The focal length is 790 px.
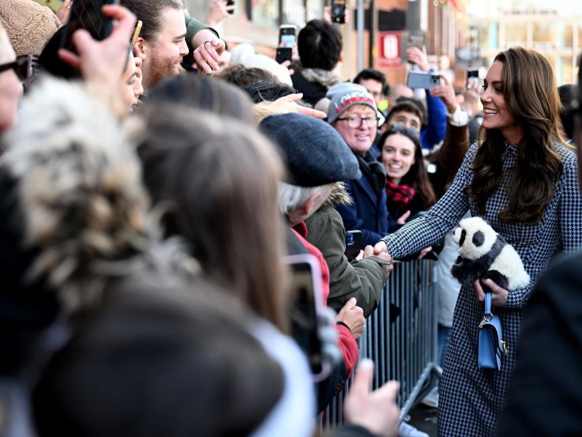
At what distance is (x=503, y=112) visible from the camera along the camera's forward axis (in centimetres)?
392

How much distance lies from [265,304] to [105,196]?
34 cm

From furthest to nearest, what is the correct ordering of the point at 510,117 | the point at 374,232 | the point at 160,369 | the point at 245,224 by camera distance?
the point at 374,232 > the point at 510,117 > the point at 245,224 > the point at 160,369

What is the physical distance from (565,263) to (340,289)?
139 centimetres

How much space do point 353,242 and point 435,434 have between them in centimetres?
217

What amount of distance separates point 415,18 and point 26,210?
3153 cm

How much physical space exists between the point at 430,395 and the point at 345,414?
15.4ft

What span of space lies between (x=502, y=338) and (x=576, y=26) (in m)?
67.8

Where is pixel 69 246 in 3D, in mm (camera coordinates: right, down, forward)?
(-350, 44, 1257)

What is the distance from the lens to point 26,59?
2546mm

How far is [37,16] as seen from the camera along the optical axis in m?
3.81

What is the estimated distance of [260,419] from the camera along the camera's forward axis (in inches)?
48.0

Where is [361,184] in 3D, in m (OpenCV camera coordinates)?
(0.44, -0.21, 4.99)

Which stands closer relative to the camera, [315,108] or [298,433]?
[298,433]

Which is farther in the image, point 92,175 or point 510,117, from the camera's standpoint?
point 510,117

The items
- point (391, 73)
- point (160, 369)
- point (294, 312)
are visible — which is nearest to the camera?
point (160, 369)

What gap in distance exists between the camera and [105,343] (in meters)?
1.17

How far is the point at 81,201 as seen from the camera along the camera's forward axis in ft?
4.16

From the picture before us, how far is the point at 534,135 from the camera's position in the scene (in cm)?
382

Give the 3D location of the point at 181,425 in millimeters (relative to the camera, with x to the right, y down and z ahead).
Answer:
(-158, 297, 1142)

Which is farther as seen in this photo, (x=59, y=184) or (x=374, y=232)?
(x=374, y=232)

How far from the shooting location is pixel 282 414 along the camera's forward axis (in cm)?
126

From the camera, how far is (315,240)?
3053 mm
